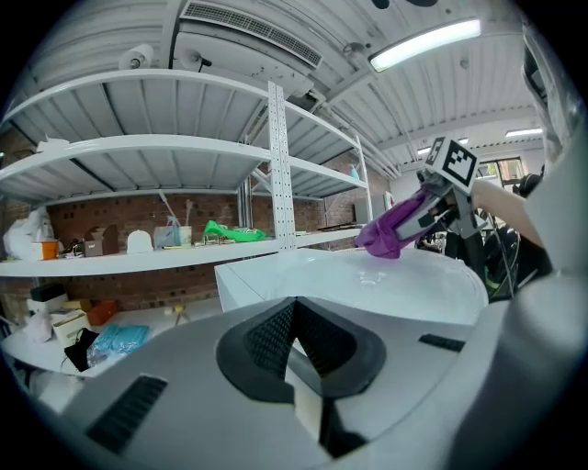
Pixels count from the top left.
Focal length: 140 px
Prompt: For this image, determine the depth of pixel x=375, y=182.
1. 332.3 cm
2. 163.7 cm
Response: 1

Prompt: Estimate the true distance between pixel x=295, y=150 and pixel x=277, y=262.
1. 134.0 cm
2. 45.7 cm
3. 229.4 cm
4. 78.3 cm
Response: 1

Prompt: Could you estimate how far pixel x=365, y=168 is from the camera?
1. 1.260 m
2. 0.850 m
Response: 1

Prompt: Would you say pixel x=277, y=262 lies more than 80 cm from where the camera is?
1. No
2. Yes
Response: 1

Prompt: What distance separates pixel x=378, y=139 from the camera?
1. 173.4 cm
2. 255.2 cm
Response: 2

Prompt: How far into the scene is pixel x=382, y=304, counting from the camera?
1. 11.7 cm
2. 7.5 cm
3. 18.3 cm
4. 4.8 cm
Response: 1

